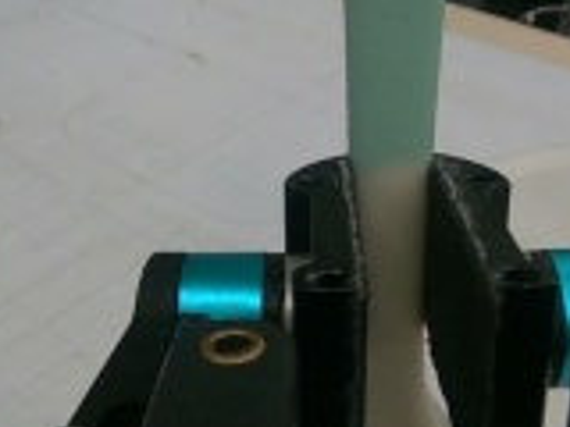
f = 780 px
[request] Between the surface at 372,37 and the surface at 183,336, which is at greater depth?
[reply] The surface at 372,37.
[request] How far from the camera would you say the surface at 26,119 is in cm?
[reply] 38.5 centimeters.
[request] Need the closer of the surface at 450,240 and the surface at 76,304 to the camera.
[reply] The surface at 450,240.
